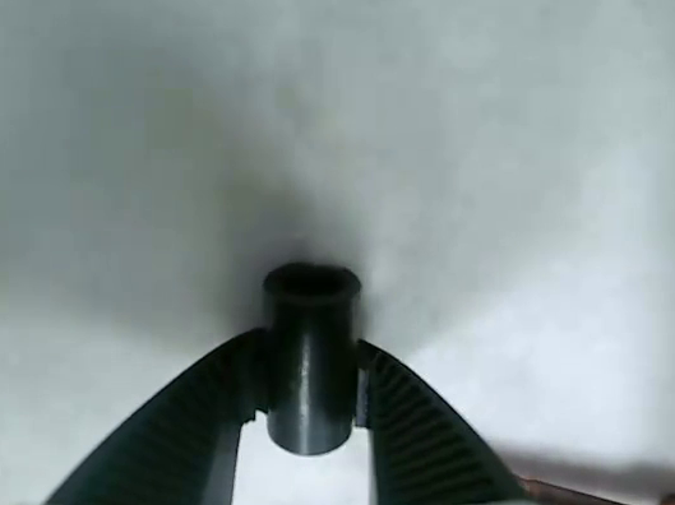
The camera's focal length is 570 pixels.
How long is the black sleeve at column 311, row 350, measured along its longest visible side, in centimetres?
4.0

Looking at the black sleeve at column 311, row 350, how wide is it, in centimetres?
1.7

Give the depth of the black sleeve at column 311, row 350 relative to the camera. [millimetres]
112

